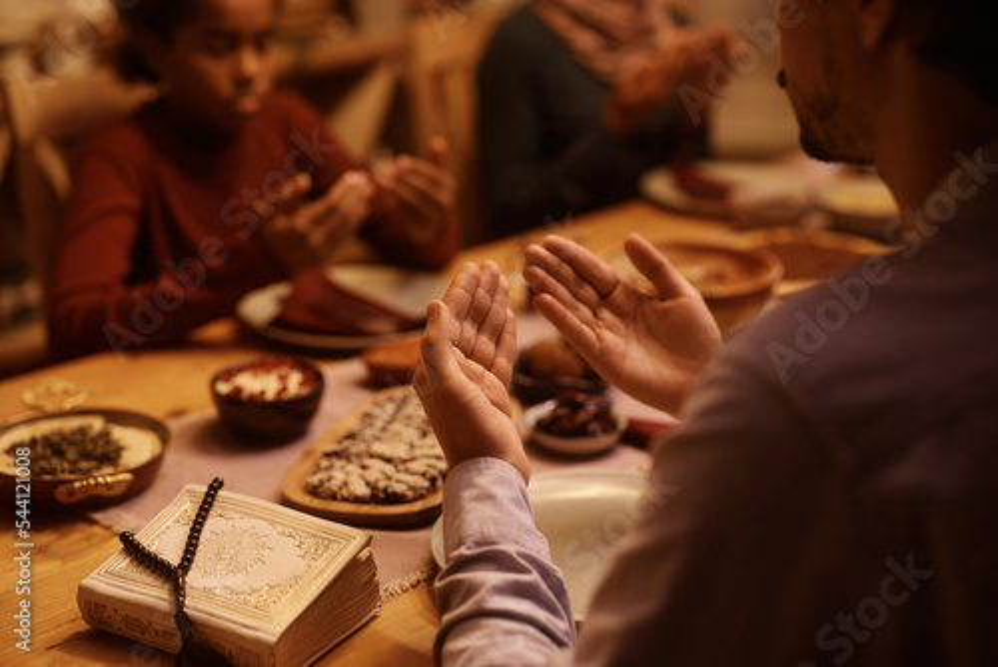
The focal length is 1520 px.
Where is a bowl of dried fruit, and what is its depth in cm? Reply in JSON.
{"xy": [268, 398], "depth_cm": 171.2}
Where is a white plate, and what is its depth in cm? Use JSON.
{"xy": [579, 524], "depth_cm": 155.7}
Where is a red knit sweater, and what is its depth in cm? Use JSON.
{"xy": [192, 226], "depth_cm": 227.0}
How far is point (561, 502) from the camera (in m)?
1.578
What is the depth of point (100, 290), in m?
2.065
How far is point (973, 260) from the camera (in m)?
1.164
